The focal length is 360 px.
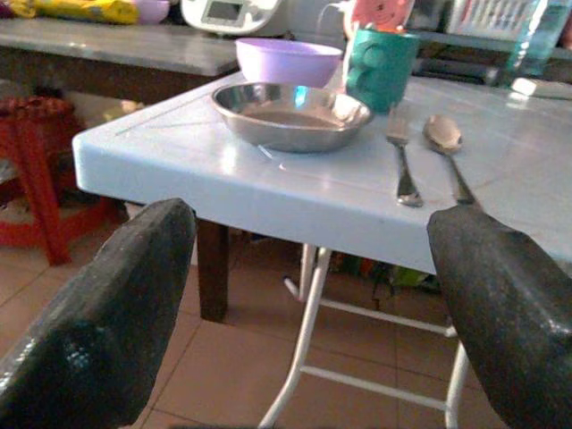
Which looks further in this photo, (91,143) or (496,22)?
(496,22)

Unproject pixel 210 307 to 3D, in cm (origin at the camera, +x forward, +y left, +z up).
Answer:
(99.4, 20.9, -26.7)

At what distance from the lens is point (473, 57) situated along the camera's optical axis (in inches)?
32.41

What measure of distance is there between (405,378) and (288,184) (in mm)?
857

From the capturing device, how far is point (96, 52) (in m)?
0.67

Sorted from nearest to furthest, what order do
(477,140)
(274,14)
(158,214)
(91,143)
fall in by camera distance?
(158,214)
(91,143)
(477,140)
(274,14)

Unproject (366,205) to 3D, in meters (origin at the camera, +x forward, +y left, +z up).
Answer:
(0.244, -0.054, 0.003)

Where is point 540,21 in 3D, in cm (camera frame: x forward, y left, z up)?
(73.6, -51.4, 38.1)

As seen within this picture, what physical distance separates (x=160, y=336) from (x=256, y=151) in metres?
0.24

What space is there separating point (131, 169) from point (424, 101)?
44.7 centimetres

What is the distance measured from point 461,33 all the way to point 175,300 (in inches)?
36.47

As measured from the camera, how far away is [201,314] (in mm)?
1021

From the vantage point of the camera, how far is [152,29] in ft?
3.23

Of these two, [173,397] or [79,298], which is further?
[173,397]

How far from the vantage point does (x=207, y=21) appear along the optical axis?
951 mm

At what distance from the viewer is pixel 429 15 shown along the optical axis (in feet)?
2.70

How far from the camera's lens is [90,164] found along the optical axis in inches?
11.21

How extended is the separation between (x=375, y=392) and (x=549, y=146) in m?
0.70

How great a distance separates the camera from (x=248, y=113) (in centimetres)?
38.0

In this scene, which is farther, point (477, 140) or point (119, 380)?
point (477, 140)

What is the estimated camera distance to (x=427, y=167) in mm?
315

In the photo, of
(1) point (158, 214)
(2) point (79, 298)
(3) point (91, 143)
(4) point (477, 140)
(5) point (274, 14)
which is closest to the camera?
(2) point (79, 298)

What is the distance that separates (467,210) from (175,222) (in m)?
0.07
